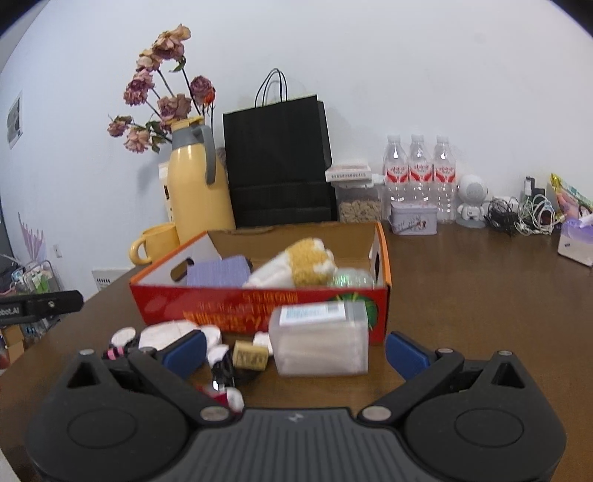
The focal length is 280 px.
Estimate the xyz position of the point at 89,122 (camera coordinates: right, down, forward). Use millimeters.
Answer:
(-889, -621, 800)

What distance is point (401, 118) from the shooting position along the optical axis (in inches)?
23.23

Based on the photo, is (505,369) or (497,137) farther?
(497,137)

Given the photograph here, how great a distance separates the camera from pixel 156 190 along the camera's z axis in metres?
0.851

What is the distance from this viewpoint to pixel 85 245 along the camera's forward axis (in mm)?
1078

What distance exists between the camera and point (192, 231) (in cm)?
56.8

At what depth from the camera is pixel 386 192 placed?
63.2 cm

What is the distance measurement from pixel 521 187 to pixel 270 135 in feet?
2.293

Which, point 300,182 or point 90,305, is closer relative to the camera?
point 90,305

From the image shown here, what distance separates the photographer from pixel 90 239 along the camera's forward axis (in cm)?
105.1

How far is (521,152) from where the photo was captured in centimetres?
51.8

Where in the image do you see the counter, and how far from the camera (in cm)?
[482,297], 31.9 cm

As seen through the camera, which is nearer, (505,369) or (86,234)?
(505,369)

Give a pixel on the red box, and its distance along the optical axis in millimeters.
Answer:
(259, 302), 280 millimeters

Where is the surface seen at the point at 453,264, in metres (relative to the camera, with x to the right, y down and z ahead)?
(0.268, -0.004, 0.420)

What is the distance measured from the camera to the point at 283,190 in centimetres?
63.6

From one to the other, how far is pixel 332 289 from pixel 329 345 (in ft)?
0.178

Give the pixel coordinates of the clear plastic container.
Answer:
(321, 343)

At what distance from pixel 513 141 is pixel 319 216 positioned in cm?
59.2

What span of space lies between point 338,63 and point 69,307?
2.457ft
